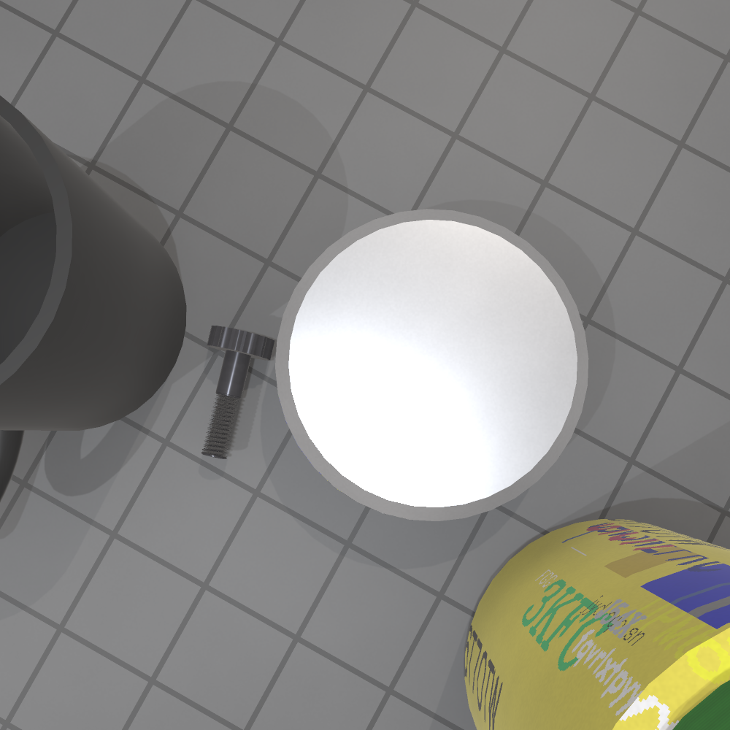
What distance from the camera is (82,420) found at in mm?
232

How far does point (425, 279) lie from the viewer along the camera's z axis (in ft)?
0.75

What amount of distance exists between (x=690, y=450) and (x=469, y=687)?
9.7cm

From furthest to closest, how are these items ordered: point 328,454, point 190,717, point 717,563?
point 190,717 → point 328,454 → point 717,563

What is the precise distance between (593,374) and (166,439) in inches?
5.21

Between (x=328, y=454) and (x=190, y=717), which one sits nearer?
(x=328, y=454)

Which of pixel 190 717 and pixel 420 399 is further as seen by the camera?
pixel 190 717

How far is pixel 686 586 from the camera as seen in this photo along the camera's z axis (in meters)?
0.15

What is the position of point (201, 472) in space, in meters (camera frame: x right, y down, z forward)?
(-0.050, 0.033, 0.260)

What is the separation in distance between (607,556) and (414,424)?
59 mm

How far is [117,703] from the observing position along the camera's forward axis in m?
0.25

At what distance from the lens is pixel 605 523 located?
24.2 cm

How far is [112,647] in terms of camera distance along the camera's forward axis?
256mm

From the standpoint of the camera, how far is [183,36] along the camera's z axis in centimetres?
27.1

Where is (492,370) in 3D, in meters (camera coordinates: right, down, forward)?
(0.034, 0.001, 0.227)

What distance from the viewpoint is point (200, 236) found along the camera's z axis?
26.6cm

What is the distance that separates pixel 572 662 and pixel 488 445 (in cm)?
7.6
